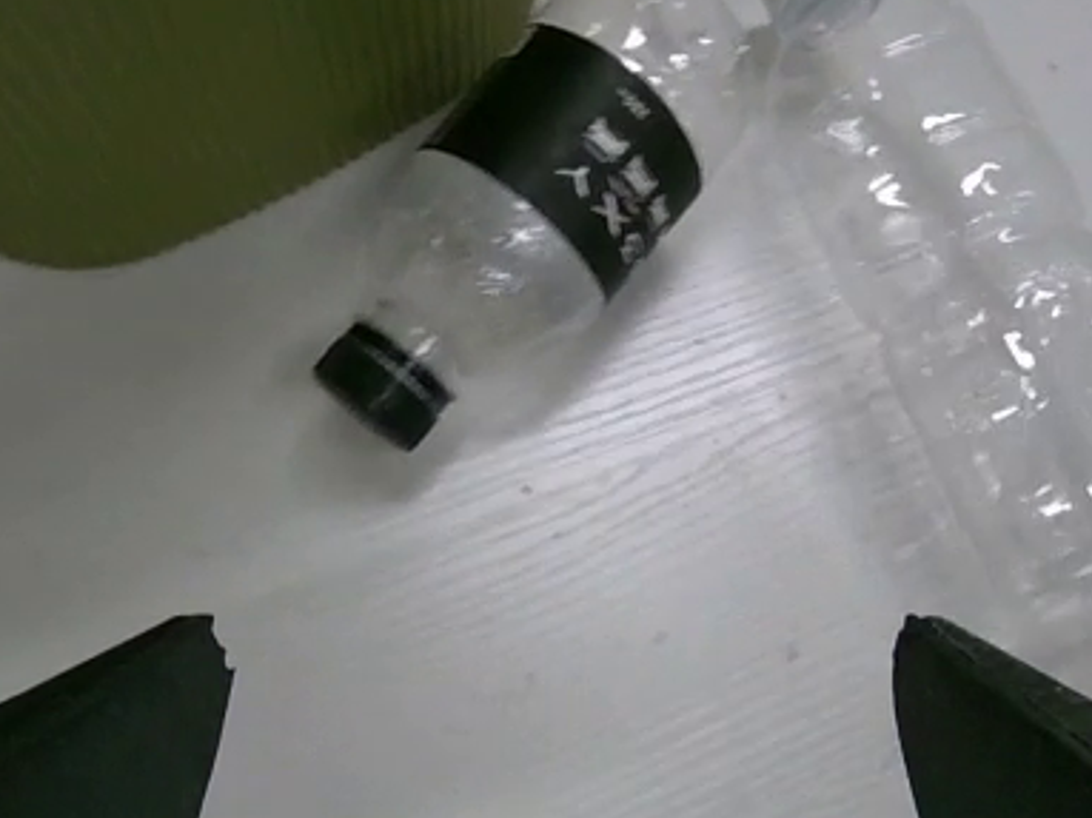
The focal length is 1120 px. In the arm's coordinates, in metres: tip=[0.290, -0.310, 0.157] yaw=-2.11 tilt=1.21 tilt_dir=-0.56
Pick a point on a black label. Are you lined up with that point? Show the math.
Black label: pixel (563, 123)
Spot straight below the gripper: (539, 755)
Gap right in the picture ≈ 0.002 m
Gap up in the picture ≈ 0.134 m
Picture right, in the arm's axes = (cos(yaw), sin(yaw)) = (cos(-2.11), sin(-2.11)) = (-0.513, -0.858)
Picture up, in the arm's axes = (-sin(yaw), cos(yaw)) = (0.858, -0.513)
Move = gap right * picture right + gap up * picture up = 0.002 * (-0.513, -0.858) + 0.134 * (0.858, -0.513) = (0.114, -0.070) m
Goal = tip + move = (0.290, -0.310) + (0.114, -0.070) = (0.404, -0.380) m
Length of the move = sqrt(0.114^2 + (-0.070)^2) = 0.134 m
Lined up (within 0.02 m)? 0.134 >= 0.02, so no
